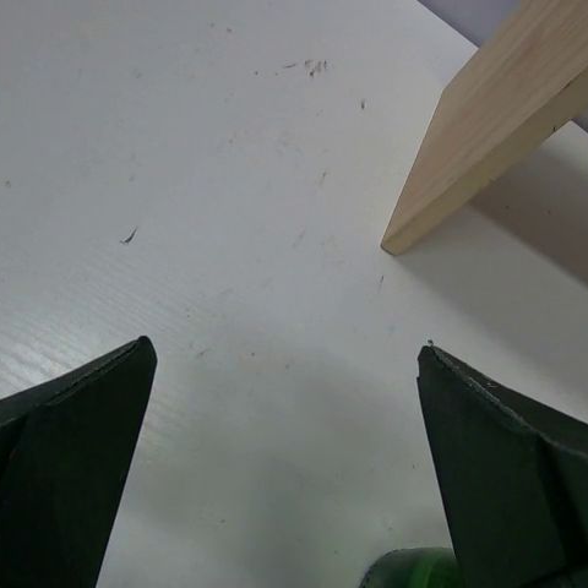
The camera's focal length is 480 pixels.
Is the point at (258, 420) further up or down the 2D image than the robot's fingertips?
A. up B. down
B. down

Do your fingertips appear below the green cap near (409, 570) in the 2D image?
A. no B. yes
A. no

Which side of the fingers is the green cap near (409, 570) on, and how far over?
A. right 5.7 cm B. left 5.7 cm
A. right 5.7 cm

